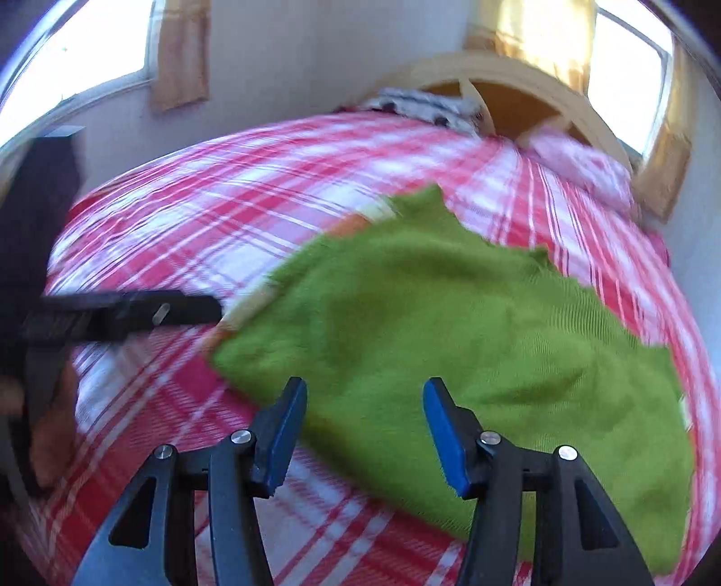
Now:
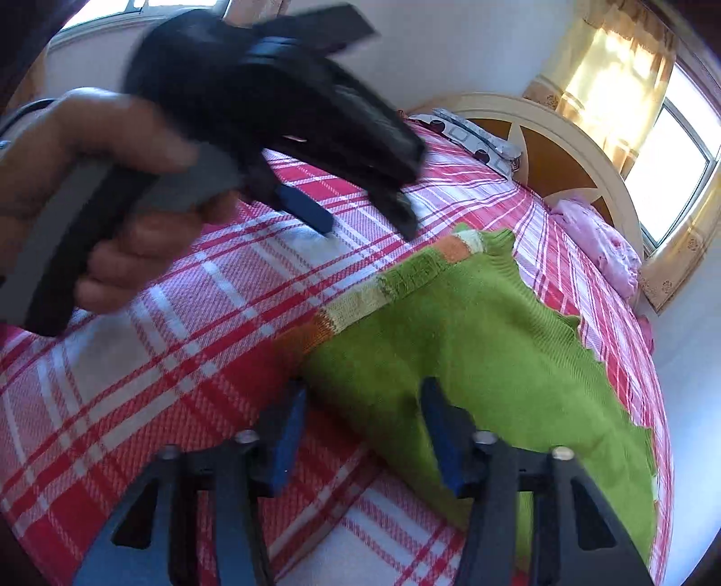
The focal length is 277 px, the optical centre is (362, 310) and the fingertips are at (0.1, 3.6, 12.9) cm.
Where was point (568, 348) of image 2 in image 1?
[534, 283]
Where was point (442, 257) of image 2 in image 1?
[331, 237]
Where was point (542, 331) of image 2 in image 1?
[490, 274]
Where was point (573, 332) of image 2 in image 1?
[538, 265]
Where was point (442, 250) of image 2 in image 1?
[332, 229]
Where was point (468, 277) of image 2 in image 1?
[372, 246]
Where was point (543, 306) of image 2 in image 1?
[498, 248]
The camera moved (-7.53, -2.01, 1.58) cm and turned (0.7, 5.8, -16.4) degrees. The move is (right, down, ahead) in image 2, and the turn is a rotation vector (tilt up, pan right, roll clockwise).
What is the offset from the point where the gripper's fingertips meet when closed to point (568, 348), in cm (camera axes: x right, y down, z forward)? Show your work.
Same point in image 1: (534, 283)
Lens distortion: too large to triangulate
Depth: about 22.4 cm
Right of the camera: about 21.2 cm
Down from the camera: about 3.8 cm
Offset = (right, down, depth) - fingertips = (21.2, 3.8, 22.4) - (0.1, 3.6, 12.9) = (21.1, 0.2, 9.5) cm
Between the fingers? no
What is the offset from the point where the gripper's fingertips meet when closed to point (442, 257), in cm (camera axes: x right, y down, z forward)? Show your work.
Same point in image 1: (331, 237)
Lens distortion: small
Corrected for the turn = (331, 237) rotated by (-0.7, -5.8, 16.4) degrees = (325, 230)
Disparity in x = 325 - 442 = -117 px
Pixels from centre = 325 - 362 = -37 px
Depth = (focal length * move right - pixels from centre * move ahead) / disparity = (277 * (-7.53) - (-37) * 1.58) / (-117) = (-2085.81 - (-58.46)) / (-117) = -2027.35 / (-117) = 17.3 cm
Right of the camera: about 5.3 cm
Down from the camera: about -3.5 cm
Offset = (right, down, depth) - fingertips = (5.3, -3.5, 17.3) - (0.1, 3.6, 12.9) = (5.2, -7.1, 4.4) cm
Between the fingers? no
